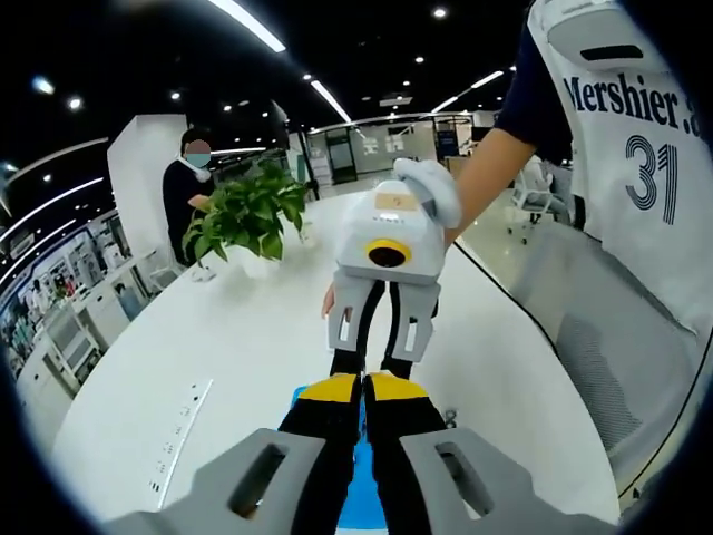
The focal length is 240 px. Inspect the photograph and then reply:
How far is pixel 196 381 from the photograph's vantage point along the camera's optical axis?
12.84 inches

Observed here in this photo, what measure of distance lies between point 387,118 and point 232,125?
3.701 m

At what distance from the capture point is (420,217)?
138 millimetres

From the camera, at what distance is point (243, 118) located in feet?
11.543

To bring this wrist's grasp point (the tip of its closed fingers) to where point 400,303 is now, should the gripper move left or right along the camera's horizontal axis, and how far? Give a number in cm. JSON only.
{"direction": "right", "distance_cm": 2.8}

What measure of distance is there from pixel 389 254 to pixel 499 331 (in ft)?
0.990

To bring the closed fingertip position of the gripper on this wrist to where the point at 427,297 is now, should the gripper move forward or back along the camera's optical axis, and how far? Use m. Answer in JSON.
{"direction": "forward", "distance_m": 0.060}

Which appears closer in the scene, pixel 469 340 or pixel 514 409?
pixel 514 409

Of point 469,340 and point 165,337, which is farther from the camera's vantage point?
point 165,337

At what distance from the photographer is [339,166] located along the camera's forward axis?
554.1 cm

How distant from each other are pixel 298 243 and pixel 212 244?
391 mm

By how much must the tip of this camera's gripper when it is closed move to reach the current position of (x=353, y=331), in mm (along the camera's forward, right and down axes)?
(59, -8, -11)

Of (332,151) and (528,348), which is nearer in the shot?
(528,348)

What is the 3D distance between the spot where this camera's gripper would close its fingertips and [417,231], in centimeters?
8.9

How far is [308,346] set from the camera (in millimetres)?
393

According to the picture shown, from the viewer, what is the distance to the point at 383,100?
14.615 ft

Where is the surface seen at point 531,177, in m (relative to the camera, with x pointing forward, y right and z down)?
(1.752, 1.728, -0.912)

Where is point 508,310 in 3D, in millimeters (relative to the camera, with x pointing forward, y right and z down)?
(365, 274, 77)

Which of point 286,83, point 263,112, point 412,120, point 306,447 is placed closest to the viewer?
point 306,447

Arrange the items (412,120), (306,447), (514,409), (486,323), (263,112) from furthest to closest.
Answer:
(412,120) → (263,112) → (486,323) → (514,409) → (306,447)

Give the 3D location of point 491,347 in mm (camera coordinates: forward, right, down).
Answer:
(307, 205, 121)

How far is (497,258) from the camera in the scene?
2032 millimetres

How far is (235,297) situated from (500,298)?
0.664m

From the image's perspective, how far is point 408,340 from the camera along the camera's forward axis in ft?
0.551

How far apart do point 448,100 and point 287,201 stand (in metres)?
5.987

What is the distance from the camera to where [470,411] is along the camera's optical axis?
0.742 ft

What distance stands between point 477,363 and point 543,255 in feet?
0.806
